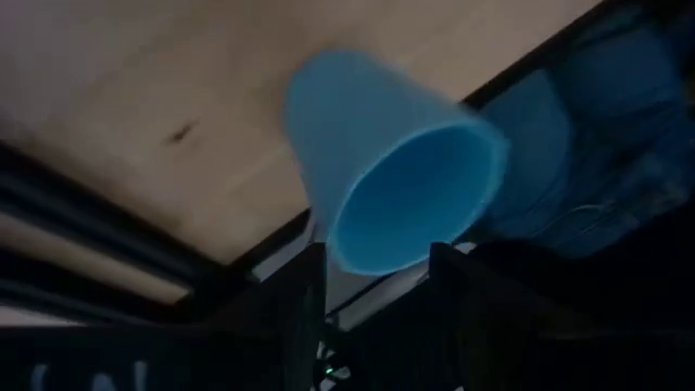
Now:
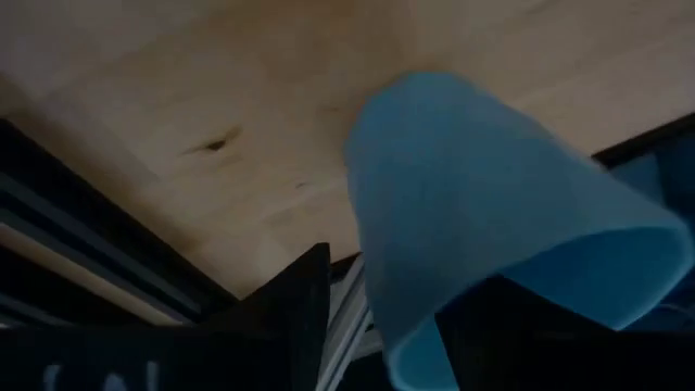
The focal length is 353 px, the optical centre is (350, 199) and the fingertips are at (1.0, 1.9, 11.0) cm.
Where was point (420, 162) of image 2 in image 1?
[326, 115]
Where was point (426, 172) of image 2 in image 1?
[329, 120]
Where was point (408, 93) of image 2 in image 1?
[317, 67]
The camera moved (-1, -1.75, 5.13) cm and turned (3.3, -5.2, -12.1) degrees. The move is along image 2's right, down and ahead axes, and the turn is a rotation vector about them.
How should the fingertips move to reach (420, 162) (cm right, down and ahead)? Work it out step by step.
In image 1: (326, 115)
Lens distortion: small
Without the rotation = (326, 115) rotated by (-3.3, 5.2, 12.1) degrees = (374, 136)
Shift in x = 374 - 420 = -46 px
Pixels from centre = 374 - 350 = 24 px
Depth = (focal length * move right - pixels from centre * move ahead) / shift = (353 * (-1) - 24 * 5.13) / (-46) = (-353 - 123.12) / (-46) = -476.12 / (-46) = 10.4 cm
Right of the camera = (x - centre x) * depth / focal length = (420 - 350) * 10.4 / 353 = 2.1 cm
Down from the camera = (y - centre y) * depth / focal length = (162 - 199) * 10.4 / 353 = -1.1 cm
Offset = (right, down, depth) - fingertips = (2.1, -1.1, 10.4) - (1.0, 1.9, 11.0) = (1.1, -3.0, -0.6) cm
Between the fingers? no
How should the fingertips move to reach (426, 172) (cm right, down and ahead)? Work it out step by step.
In image 1: (329, 120)
Lens distortion: small
Without the rotation = (329, 120) rotated by (-3.3, 5.2, 12.1) degrees = (376, 142)
Shift in x = 376 - 426 = -50 px
Pixels from centre = 376 - 350 = 26 px
Depth = (focal length * move right - pixels from centre * move ahead) / shift = (353 * (-1) - 26 * 5.13) / (-50) = (-353 - 133.38) / (-50) = -486.38 / (-50) = 9.7 cm
Right of the camera = (x - centre x) * depth / focal length = (426 - 350) * 9.7 / 353 = 2.1 cm
Down from the camera = (y - centre y) * depth / focal length = (172 - 199) * 9.7 / 353 = -0.7 cm
Offset = (right, down, depth) - fingertips = (2.1, -0.7, 9.7) - (1.0, 1.9, 11.0) = (1.1, -2.6, -1.3) cm
Between the fingers? no
